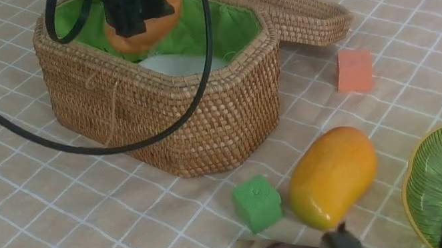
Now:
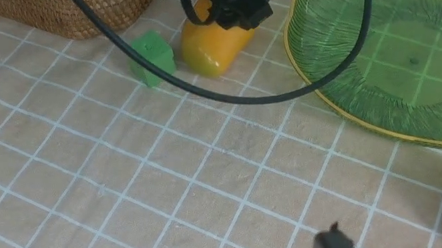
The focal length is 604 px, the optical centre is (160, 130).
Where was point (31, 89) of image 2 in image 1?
[135, 223]
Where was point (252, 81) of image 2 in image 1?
[365, 237]
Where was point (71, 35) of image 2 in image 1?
[178, 173]
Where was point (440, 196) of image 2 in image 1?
out of view
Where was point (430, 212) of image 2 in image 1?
out of view
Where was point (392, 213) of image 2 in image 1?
out of view
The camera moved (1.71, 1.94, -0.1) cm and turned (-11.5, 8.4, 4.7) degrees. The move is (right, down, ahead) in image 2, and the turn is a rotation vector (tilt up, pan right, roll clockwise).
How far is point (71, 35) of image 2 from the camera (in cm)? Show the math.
Match in image 1: (178, 173)
Lens distortion: small
With the camera's turn undone = (178, 173) rotated by (11.5, -8.4, -4.7) degrees = (87, 53)
Parallax in y = 53 - 35 = 18 px
Pixels from centre = 53 - 130 = -77 px
Depth = (focal length × move down - pixels from centre × move ahead) / parallax = (604 × 1.94 - (-77) × (-0.1)) / 18 = (1171.76 - 7.7) / 18 = 1164.06 / 18 = 64.7 cm
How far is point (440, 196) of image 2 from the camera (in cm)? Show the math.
Match in image 1: out of view, so can't triangulate
Estimated depth ≈ 49.8 cm
